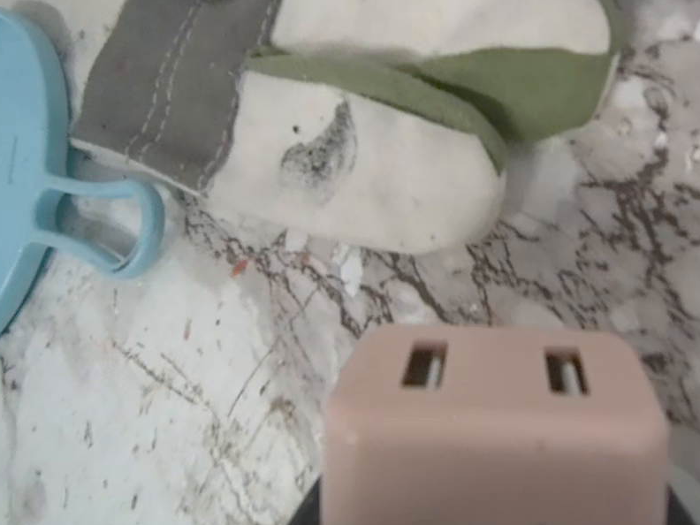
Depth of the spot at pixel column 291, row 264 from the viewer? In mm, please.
About 152 mm
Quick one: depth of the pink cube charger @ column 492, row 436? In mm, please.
About 66 mm
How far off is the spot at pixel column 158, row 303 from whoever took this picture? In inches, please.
About 7.1 in
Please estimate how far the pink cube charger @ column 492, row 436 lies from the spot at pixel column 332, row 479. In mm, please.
About 18 mm
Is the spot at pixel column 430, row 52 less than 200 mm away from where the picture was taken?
Yep
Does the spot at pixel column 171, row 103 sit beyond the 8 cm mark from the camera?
Yep
